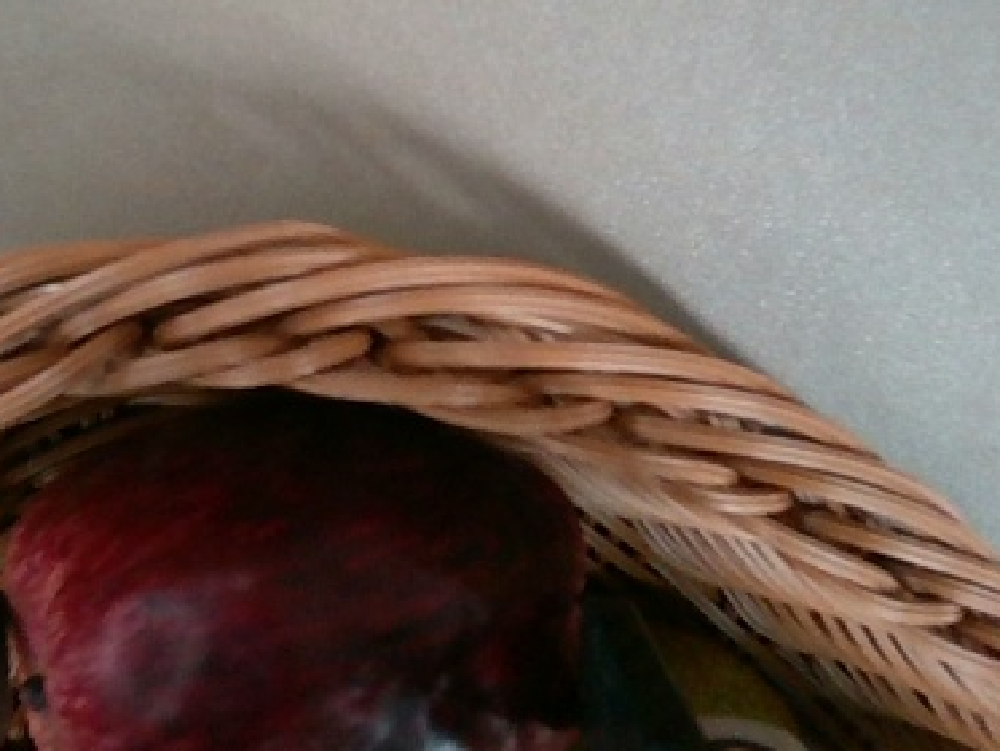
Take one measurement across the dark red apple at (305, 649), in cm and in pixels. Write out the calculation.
Actual size ≈ 7.5 cm
Edges: (14, 649), (577, 649)
Size in the image = 577 - 14 = 563 px
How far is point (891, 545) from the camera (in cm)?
12.8
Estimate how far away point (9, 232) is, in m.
0.178
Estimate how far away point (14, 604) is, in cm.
13.8
